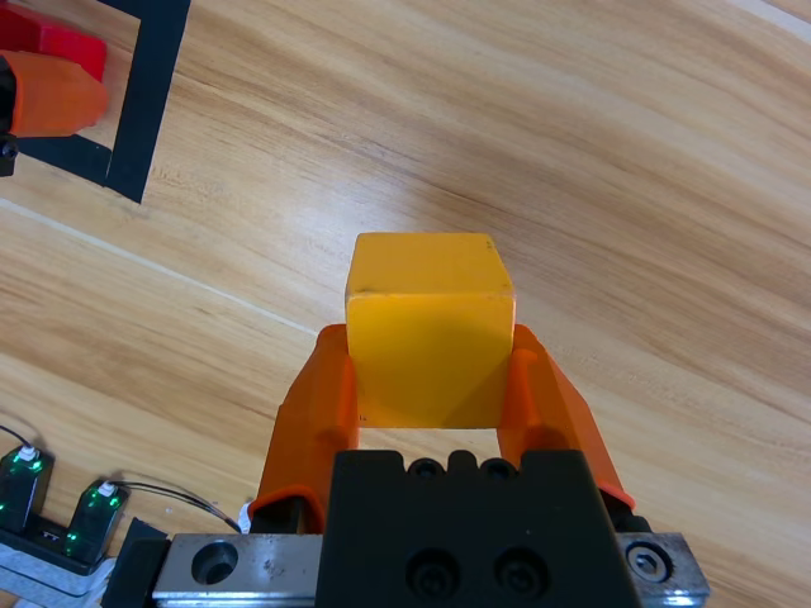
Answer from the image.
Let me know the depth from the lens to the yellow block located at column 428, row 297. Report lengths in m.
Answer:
0.118 m
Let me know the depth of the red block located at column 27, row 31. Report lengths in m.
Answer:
0.193 m
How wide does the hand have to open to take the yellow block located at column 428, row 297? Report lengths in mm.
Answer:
40 mm
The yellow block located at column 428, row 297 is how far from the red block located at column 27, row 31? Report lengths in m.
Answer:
0.201 m
